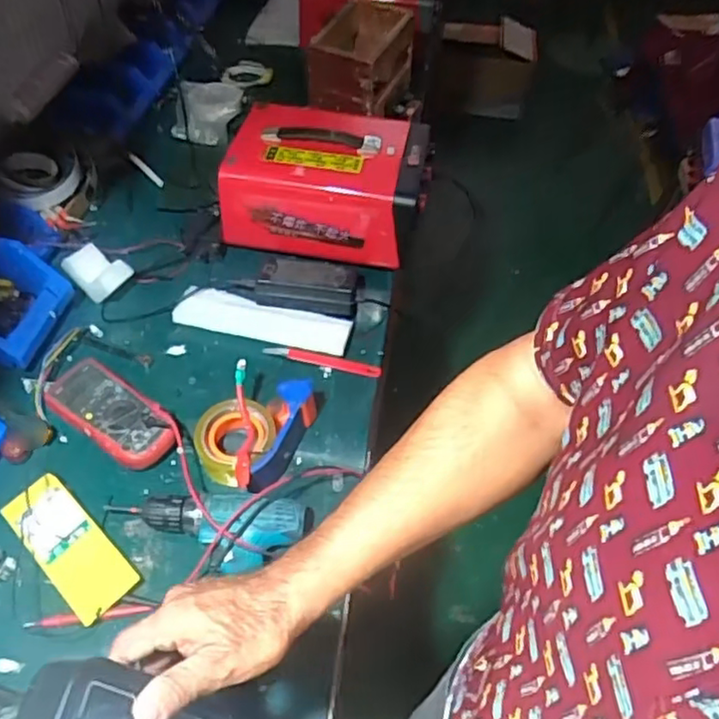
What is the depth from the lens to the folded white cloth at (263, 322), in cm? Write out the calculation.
Opposite edges: (178, 302), (348, 340)
Actual size across the view ≈ 25.8 cm
Size in the image = √((348 − 178)² + (340 − 302)²) = 174 px
Focal length ≈ 650 px
Depth = focal length × actual size ÷ size in the image = 650 × 25.8 ÷ 174 = 96.4 cm
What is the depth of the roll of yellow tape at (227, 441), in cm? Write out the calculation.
Opposite edges: (232, 397), (232, 487)
Actual size across the view ≈ 11.3 cm
Size in the image = 487 − 397 = 90 px
Depth = focal length × actual size ÷ size in the image = 650 × 11.3 ÷ 90 = 81.6 cm
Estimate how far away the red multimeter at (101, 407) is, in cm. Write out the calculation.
Opposite edges: (61, 373), (166, 455)
Actual size across the view ≈ 17.3 cm
Size in the image = √((166 − 61)² + (455 − 373)²) = 133 px
Depth = focal length × actual size ÷ size in the image = 650 × 17.3 ÷ 133 = 84.5 cm
